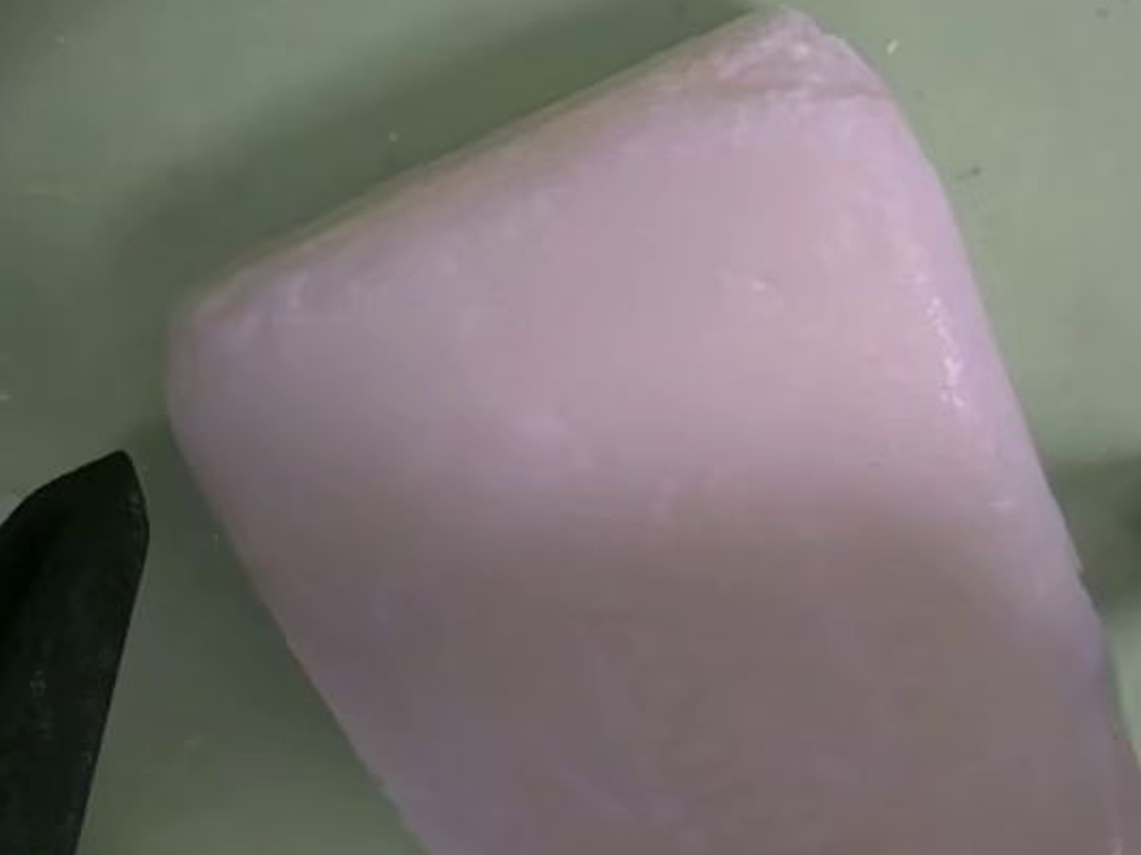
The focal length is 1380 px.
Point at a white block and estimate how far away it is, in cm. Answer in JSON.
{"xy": [667, 571], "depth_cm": 10.2}
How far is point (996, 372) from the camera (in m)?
0.098
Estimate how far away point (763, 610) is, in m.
0.104
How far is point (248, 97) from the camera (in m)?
0.116
